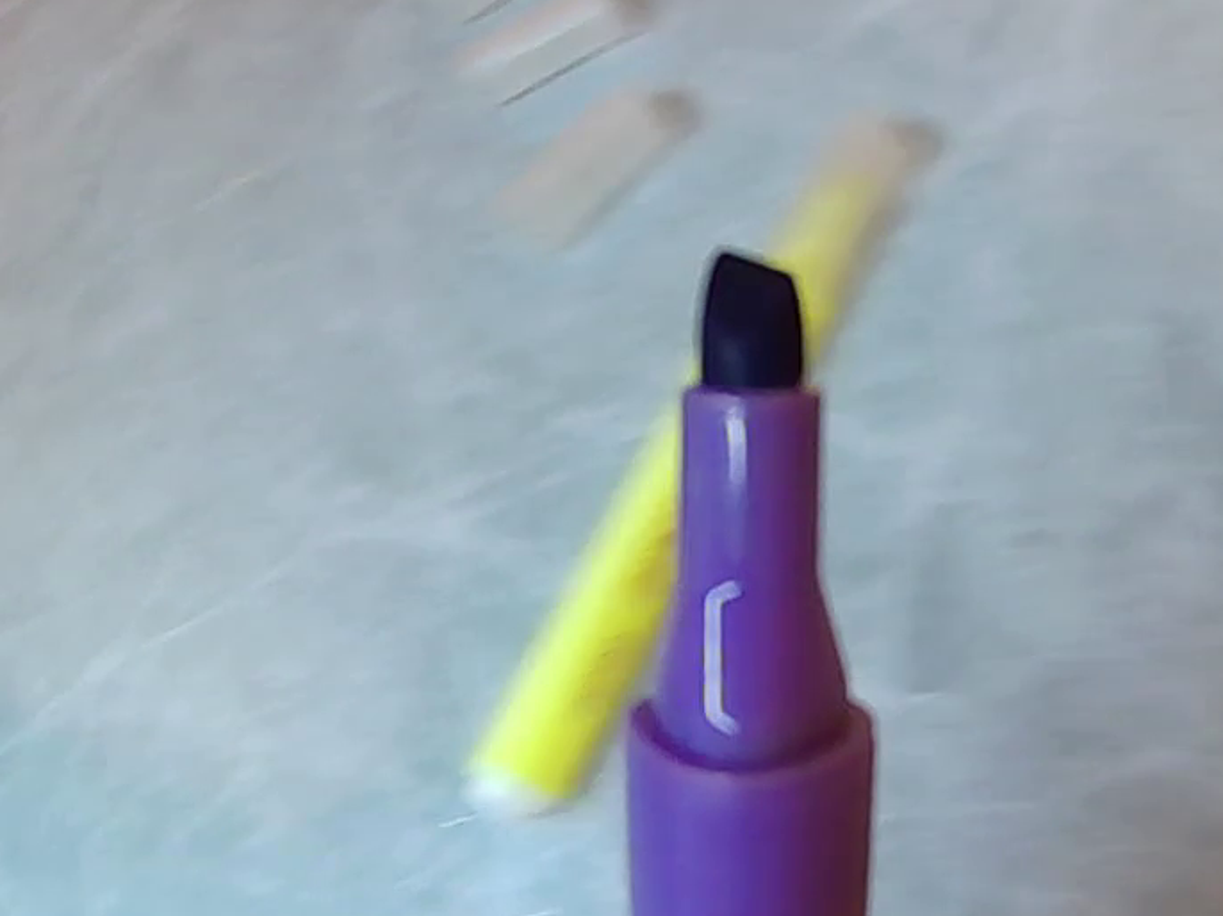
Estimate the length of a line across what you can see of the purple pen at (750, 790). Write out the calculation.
Actual size ≈ 1.3 cm
Edges: (628, 790), (870, 790)
Size in the image = 870 - 628 = 242 px
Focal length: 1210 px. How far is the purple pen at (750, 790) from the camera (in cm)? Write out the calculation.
Depth = focal length * actual size / size in the image = 1210 * 1.3 / 242 = 6.5 cm
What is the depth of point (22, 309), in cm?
30.1
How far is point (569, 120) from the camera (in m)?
0.245
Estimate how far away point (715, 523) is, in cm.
6.2
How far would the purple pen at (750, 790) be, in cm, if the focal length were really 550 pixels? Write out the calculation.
Depth = focal length * actual size / size in the image = 550 * 1.3 / 242 = 3.0 cm
